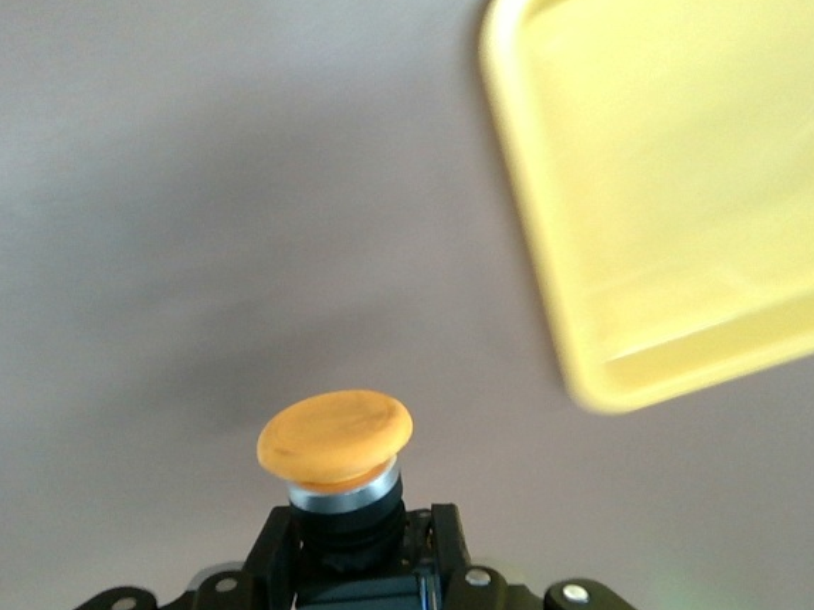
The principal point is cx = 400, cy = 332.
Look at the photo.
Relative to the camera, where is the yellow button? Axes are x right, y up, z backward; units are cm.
(-1.7, -2.6, -13.0)
